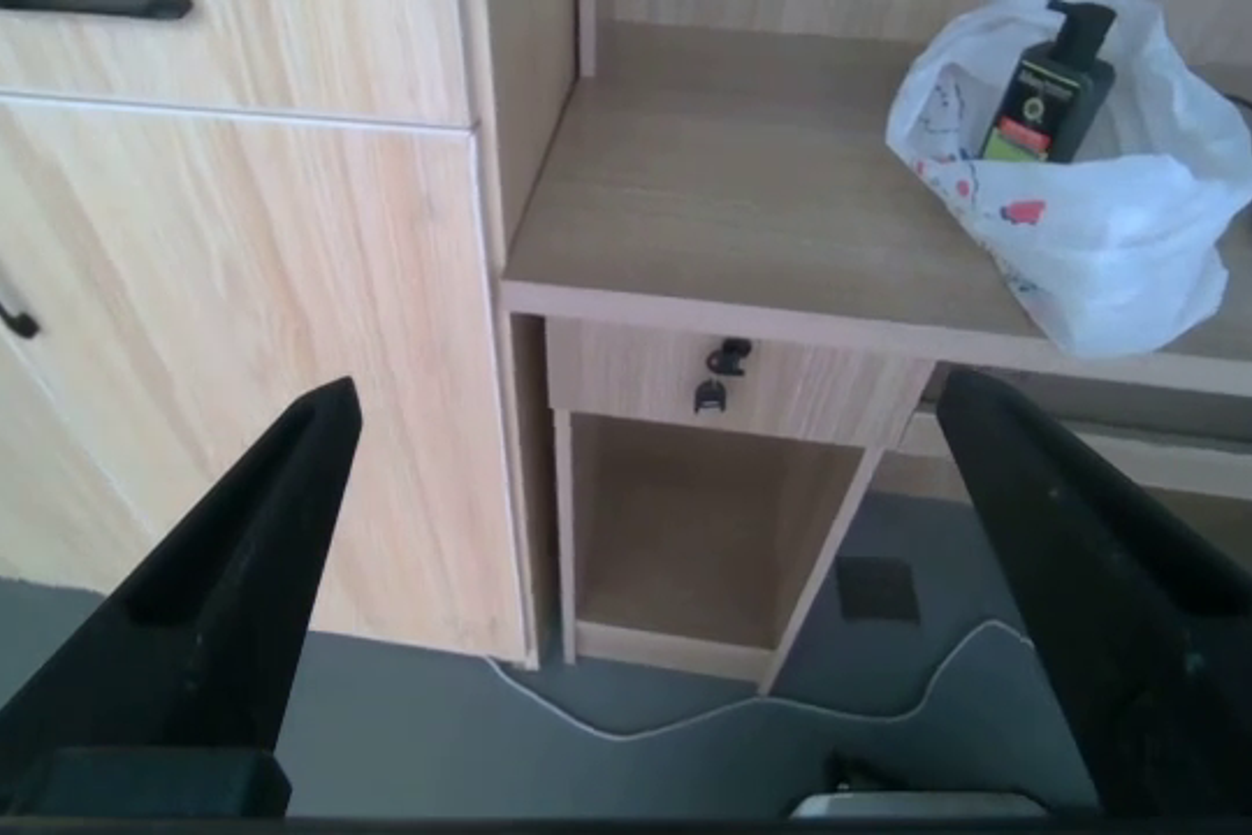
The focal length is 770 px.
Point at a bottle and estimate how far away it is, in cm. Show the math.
Position in the image: (1063, 82)
Opposite edges: (1015, 69), (1098, 106)
Span in the image = √((1098 - 1015)² + (106 - 69)²) = 91 px
Physical span ≈ 6.4 cm
Distance = focal length · physical span / span in the image = 770 · 6.4 / 91 = 54.2 cm
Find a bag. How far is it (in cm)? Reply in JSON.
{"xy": [1097, 230], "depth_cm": 45.4}
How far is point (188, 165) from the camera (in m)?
0.50
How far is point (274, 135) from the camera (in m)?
0.48
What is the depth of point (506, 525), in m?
0.76
